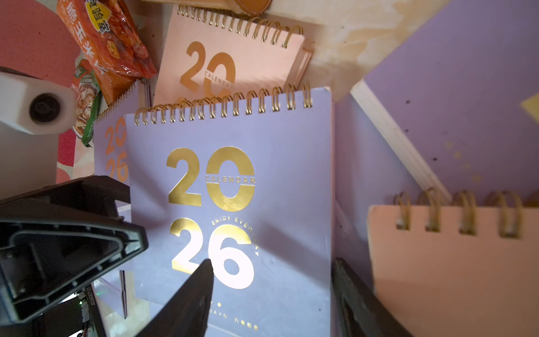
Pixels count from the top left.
(1) How far forward until the jaws are level with the orange snack packet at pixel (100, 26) (cm)?
Solution: 17.3 cm
(2) Which side of the fingers is the orange snack packet on, and how far over (cm)?
Solution: left: 18.2 cm
